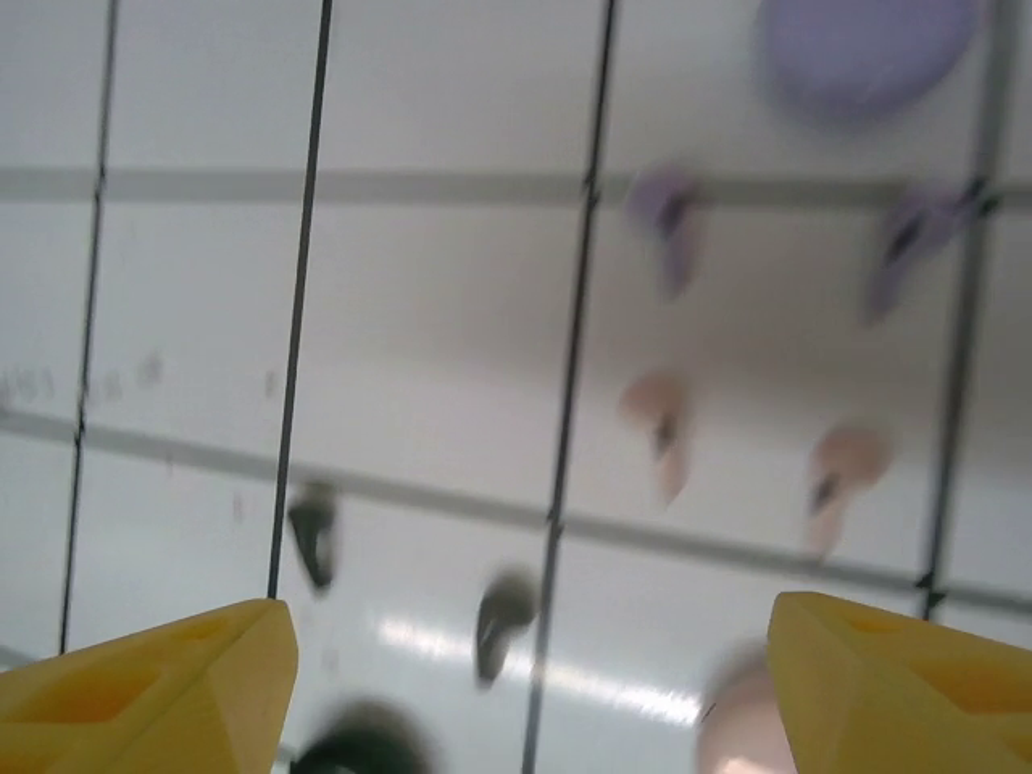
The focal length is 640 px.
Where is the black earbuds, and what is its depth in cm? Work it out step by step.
Pixel: (310, 534)
Edge pixels: (311, 481), (311, 581)
Size in pixels = 581 − 481 = 100 px
True size ≈ 3.4 cm
Depth = focal length × true size / size in pixels = 640 × 3.4 / 100 = 21.8 cm
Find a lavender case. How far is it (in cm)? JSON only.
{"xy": [863, 49], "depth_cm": 14.9}
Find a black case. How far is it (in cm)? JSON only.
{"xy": [363, 750], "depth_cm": 21.1}
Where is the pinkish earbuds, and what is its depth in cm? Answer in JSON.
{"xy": [660, 426], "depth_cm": 18.1}
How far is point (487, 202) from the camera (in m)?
0.198
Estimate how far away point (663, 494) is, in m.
0.182
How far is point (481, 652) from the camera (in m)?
0.199
